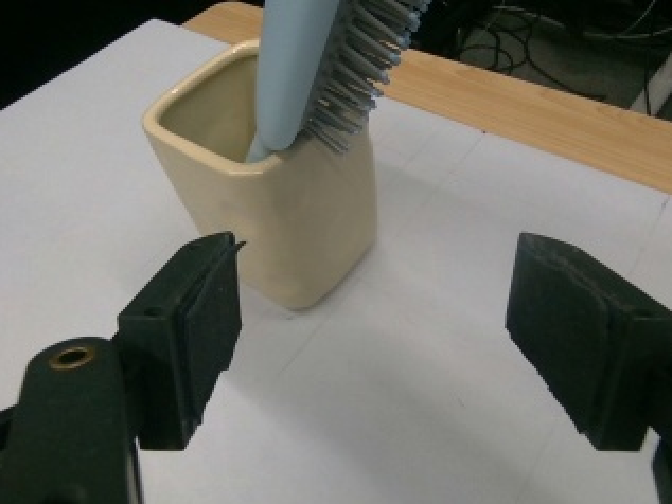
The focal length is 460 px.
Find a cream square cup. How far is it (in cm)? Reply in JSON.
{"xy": [293, 202], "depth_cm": 18.9}
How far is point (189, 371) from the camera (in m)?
0.074
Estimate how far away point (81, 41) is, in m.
0.680
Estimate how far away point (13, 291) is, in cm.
29.0
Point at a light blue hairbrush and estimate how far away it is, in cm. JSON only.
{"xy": [333, 41], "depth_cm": 14.0}
